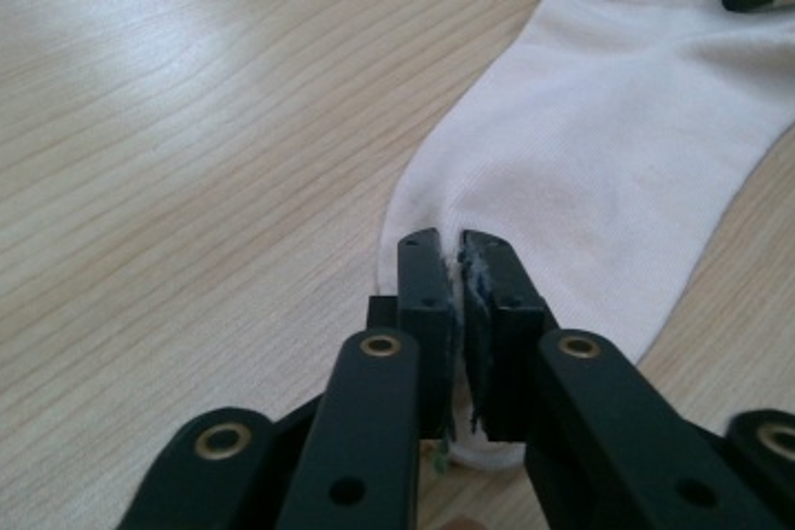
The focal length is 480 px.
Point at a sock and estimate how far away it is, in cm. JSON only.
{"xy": [588, 157], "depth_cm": 12.2}
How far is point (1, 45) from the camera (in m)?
0.146
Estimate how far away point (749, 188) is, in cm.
13.6
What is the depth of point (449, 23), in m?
0.162
